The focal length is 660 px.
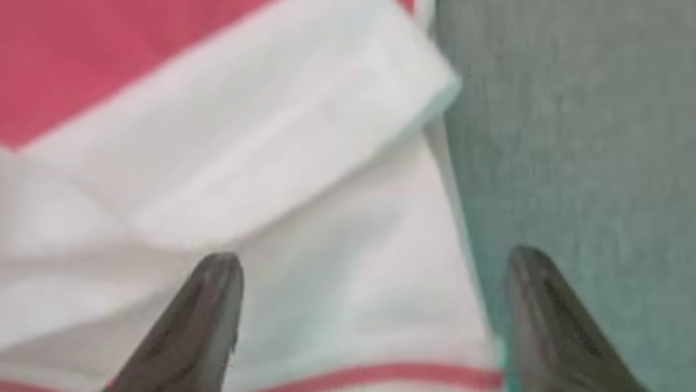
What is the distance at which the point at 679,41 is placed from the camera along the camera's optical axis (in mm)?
132

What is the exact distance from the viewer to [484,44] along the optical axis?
0.14m

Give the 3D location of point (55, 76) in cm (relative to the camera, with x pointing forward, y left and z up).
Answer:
(13.6, 6.0, 2.4)

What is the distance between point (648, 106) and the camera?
13.1 centimetres

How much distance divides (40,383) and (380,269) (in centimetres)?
6.9

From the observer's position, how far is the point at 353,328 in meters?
0.12

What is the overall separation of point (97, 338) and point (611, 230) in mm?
101

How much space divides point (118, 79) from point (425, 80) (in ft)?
0.21

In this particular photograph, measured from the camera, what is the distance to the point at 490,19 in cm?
13.6

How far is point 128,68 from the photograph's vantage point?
0.13 metres

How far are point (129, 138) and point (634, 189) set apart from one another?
0.324 ft

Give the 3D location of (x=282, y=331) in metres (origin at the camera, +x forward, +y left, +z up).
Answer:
(0.120, 0.012, -0.025)

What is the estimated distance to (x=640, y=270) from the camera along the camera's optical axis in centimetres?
12.9

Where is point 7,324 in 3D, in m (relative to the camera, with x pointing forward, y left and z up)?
(0.120, 0.062, -0.024)

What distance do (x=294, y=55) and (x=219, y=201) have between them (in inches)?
1.18

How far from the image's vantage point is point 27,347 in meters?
0.12

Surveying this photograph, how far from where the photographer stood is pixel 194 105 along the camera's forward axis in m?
0.12
